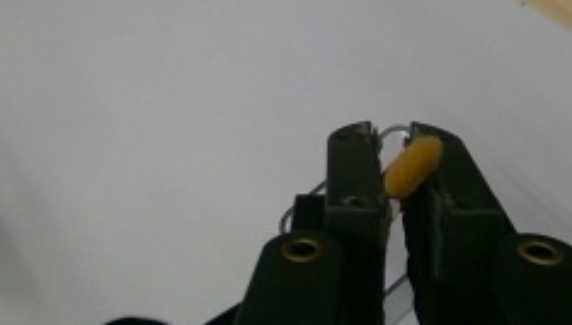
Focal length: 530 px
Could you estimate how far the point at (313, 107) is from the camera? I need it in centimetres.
31.5 cm.

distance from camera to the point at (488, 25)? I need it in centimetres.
31.0 cm.

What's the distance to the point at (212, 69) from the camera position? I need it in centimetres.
34.4 cm.

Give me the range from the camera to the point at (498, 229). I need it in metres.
0.075 m.

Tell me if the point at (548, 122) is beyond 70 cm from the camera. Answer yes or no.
No.

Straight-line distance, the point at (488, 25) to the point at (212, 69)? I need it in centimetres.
17.7 cm.

